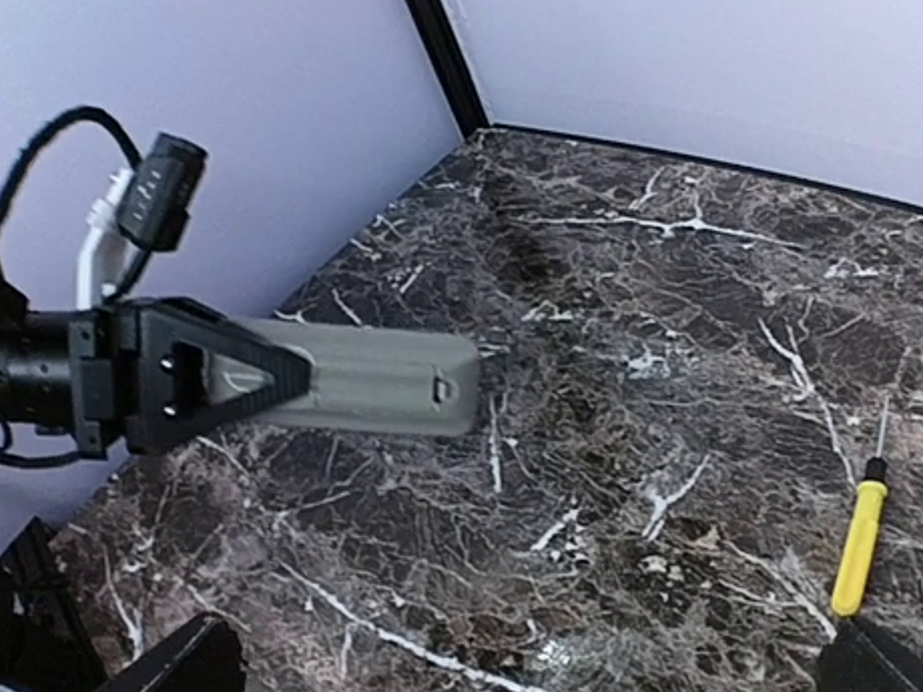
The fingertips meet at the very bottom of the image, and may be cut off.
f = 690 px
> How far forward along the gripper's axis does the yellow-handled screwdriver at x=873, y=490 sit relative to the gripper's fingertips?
0.221 m
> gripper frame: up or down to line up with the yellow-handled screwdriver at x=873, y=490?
down
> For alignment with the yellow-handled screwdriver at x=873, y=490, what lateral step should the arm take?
right by 0.200 m
